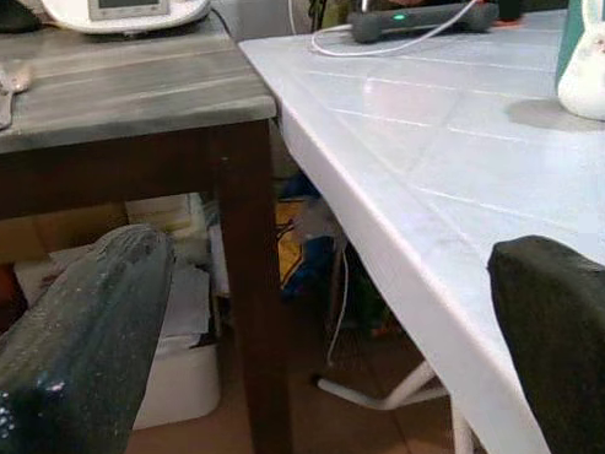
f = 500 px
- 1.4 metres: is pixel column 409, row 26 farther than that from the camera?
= no
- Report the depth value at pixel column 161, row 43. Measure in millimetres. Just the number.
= 734
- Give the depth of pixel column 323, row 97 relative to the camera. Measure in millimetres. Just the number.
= 473
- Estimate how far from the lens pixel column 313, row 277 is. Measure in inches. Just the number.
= 41.3
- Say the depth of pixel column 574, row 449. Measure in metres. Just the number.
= 0.076
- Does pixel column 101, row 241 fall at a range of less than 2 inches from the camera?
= no
